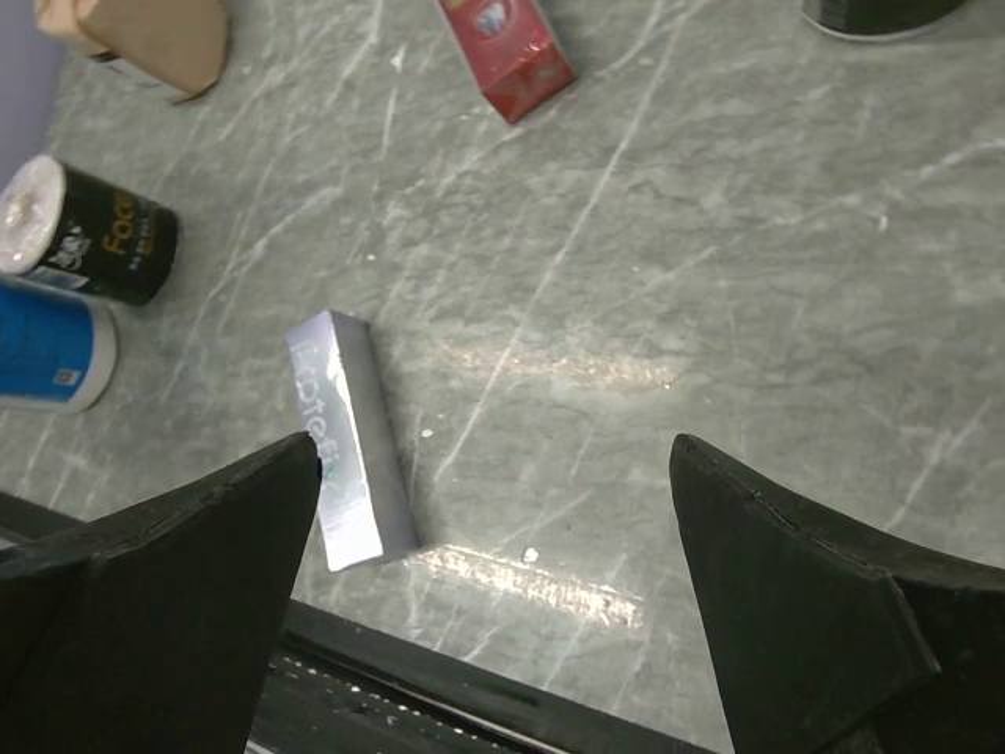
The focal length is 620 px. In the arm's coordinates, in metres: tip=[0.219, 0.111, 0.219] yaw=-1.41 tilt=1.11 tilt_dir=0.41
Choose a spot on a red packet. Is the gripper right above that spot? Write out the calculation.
Red packet: at (507, 40)
Where the gripper would land: (685, 469)
Error right in the image ≈ -0.089 m
Error up in the image ≈ 0.266 m
Image right, in the arm's axes = (cos(yaw), sin(yaw)) = (cos(-1.41), sin(-1.41)) = (0.160, -0.987)
Image up, in the arm's axes = (-sin(yaw), cos(yaw)) = (0.987, 0.160)
Move = error right × image right + error up × image up = -0.089 × (0.160, -0.987) + 0.266 × (0.987, 0.160) = (0.248, 0.130) m
New position = tip + move = (0.219, 0.111) + (0.248, 0.130) = (0.467, 0.241) m
Length of the move = √(0.248² + 0.130²) = 0.280 m
Lined up (within 0.02 m)? 0.280 ≥ 0.02, so no
